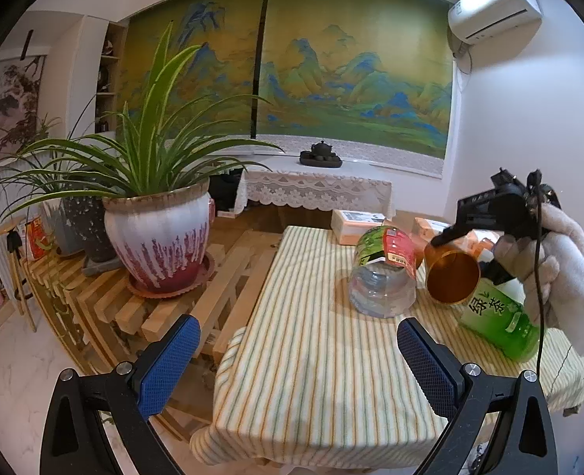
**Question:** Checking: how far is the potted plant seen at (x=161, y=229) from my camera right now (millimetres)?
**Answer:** 242 millimetres

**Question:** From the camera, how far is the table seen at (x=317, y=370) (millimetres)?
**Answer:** 197 millimetres

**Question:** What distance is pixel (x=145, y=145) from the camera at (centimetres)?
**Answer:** 19.0 centimetres

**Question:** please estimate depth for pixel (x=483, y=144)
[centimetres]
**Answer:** 111.6 centimetres

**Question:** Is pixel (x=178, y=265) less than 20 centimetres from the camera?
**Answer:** no

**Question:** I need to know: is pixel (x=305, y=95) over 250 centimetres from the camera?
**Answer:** no

